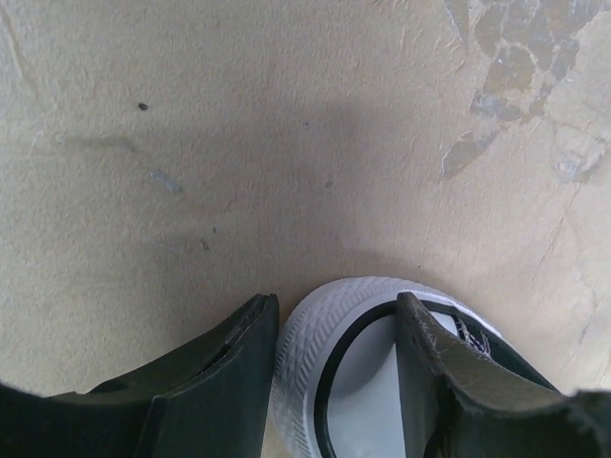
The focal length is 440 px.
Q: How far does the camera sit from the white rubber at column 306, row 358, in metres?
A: about 0.138 metres
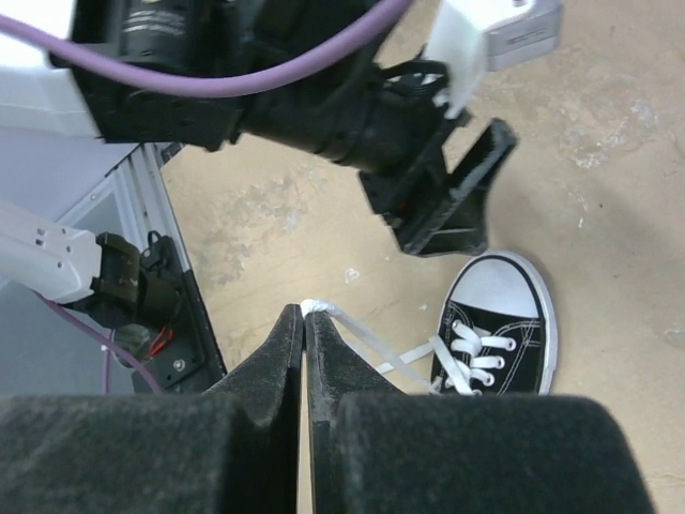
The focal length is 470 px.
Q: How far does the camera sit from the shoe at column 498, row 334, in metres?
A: about 0.378 metres
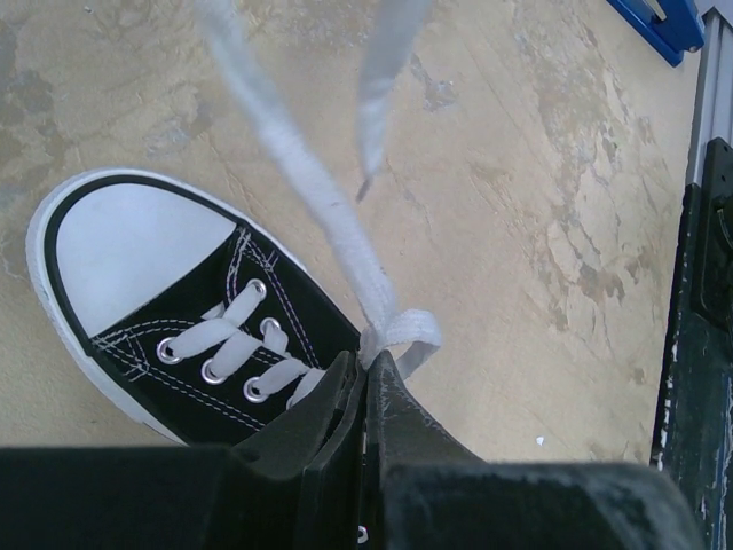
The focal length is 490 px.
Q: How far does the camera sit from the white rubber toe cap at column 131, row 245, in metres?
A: about 0.185 metres
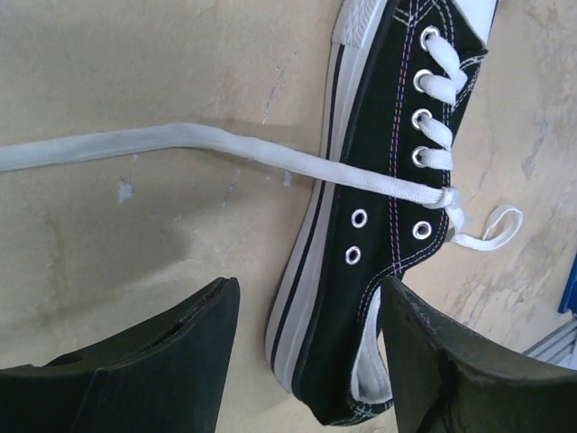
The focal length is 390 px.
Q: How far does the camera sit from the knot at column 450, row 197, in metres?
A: about 0.175 metres
